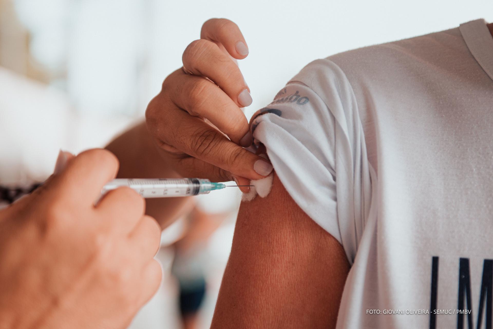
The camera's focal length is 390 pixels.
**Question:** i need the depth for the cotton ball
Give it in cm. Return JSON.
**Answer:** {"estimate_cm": 25.4}

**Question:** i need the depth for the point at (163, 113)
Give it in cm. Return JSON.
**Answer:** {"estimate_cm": 31.4}

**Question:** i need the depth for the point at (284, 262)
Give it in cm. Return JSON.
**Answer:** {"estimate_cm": 23.5}

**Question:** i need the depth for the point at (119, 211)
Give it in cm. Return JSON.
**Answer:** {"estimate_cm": 18.3}

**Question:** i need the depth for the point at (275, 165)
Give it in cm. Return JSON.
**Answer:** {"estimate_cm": 24.2}

